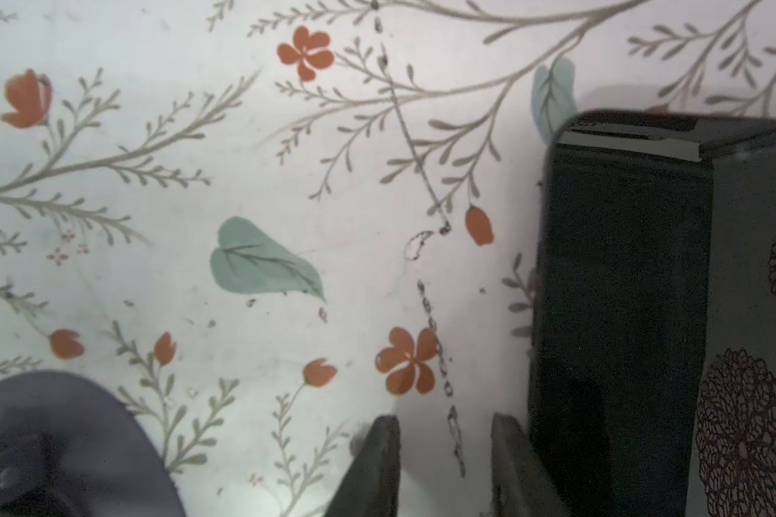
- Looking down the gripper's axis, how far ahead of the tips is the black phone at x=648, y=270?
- 1.5 centimeters
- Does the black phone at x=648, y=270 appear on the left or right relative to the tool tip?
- right
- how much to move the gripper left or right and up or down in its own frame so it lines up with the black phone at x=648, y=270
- right: 4.9 centimeters, then up: 3.5 centimeters
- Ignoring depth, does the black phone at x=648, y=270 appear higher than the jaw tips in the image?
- yes
